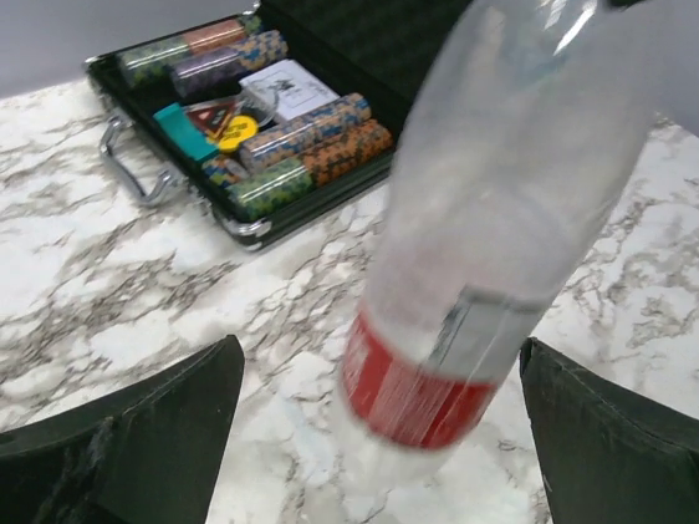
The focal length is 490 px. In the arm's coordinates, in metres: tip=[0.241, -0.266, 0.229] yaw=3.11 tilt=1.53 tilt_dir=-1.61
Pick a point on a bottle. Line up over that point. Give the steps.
Bottle: pixel (531, 116)
Where the gripper would land: (380, 352)
Error right in the picture ~ 0.027 m
Error up in the picture ~ 0.023 m
Picture right, in the arm's axes = (cos(yaw), sin(yaw)) = (cos(3.11), sin(3.11)) = (-1.000, 0.032)
Picture up, in the arm's axes = (-sin(yaw), cos(yaw)) = (-0.032, -1.000)
Move = error right * picture right + error up * picture up = 0.027 * (-1.000, 0.032) + 0.023 * (-0.032, -1.000) = (-0.028, -0.022) m
Target = tip + move = (0.241, -0.266) + (-0.028, -0.022) = (0.213, -0.288) m
Distance to move = sqrt((-0.028)**2 + (-0.022)**2) = 0.036 m
Lined up already (within 0.02 m)? 0.036 >= 0.02, so no
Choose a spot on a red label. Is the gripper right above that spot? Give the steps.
Red label: pixel (418, 408)
Where the gripper would land: (380, 352)
Error right in the picture ~ 0.012 m
Error up in the picture ~ -0.013 m
Picture right, in the arm's axes = (cos(yaw), sin(yaw)) = (cos(3.11), sin(3.11)) = (-1.000, 0.032)
Picture up, in the arm's axes = (-sin(yaw), cos(yaw)) = (-0.032, -1.000)
Move = error right * picture right + error up * picture up = 0.012 * (-1.000, 0.032) + (-0.013) * (-0.032, -1.000) = (-0.012, 0.013) m
Target = tip + move = (0.241, -0.266) + (-0.012, 0.013) = (0.229, -0.253) m
Distance to move = sqrt((-0.012)**2 + 0.013**2) = 0.018 m
Lined up (within 0.02 m)? 0.018 < 0.02, so yes
